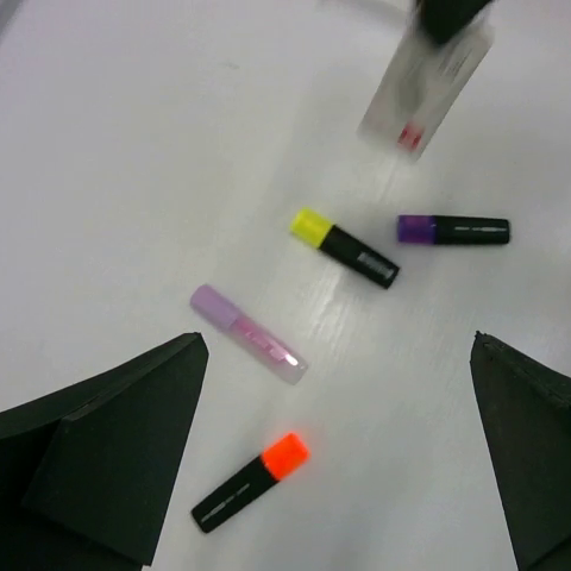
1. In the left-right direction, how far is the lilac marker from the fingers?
The left-right offset of the lilac marker with respect to the end effector is 0.084 metres to the left.
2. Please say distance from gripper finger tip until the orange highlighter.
The distance from the fingertips to the orange highlighter is 0.280 metres.
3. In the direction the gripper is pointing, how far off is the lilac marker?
The remaining forward travel before the fingers are even with the lilac marker is 0.146 metres.
